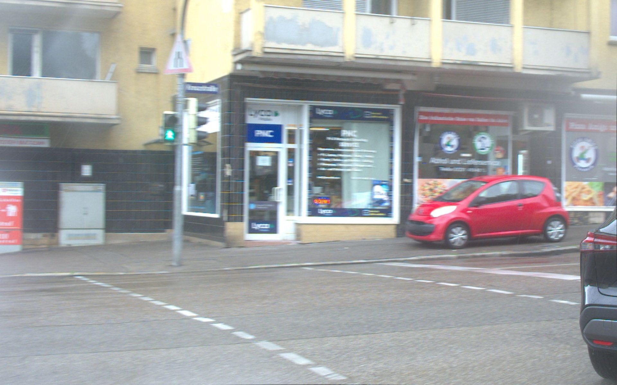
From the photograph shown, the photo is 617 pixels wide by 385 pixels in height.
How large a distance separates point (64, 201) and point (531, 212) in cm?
1244

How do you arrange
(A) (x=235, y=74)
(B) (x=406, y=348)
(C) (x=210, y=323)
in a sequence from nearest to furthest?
(B) (x=406, y=348) < (C) (x=210, y=323) < (A) (x=235, y=74)

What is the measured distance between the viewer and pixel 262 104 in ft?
81.8

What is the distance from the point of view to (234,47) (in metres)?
24.6

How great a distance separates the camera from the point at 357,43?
23462mm

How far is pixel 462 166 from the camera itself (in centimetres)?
3199

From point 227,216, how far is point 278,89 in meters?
3.05

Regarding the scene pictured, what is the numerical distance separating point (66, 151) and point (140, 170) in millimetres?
2007

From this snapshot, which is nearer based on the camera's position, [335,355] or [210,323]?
[335,355]

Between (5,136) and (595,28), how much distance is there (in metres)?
15.1

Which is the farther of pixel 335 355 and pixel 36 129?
pixel 36 129

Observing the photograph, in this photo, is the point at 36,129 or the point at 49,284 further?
the point at 36,129

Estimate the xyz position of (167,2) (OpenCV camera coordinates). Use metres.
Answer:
(-3.74, -5.00, 29.76)

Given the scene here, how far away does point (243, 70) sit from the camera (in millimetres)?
23874

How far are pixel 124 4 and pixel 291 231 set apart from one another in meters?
7.72

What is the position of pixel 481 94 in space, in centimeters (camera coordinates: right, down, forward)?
(418, -224, 2626)

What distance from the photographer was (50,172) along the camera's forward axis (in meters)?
28.8

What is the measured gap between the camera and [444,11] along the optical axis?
24.2m

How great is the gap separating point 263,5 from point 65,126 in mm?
8389

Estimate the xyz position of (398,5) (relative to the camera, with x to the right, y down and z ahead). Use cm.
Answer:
(217, -429, 2593)

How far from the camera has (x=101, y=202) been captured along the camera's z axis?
28812 millimetres

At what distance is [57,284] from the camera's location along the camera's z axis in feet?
59.2

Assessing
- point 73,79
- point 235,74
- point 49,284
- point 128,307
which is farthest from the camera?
point 73,79
